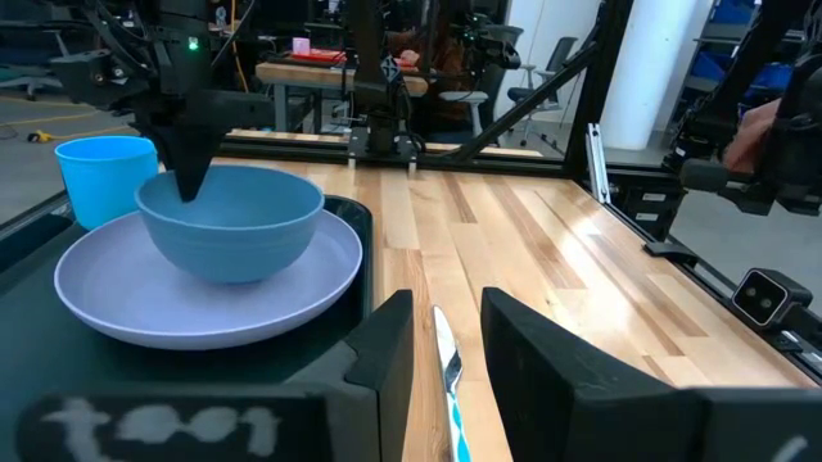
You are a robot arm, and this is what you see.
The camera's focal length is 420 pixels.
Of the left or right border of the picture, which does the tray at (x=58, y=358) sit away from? right
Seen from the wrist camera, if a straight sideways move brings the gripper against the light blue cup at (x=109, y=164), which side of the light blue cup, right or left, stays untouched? left
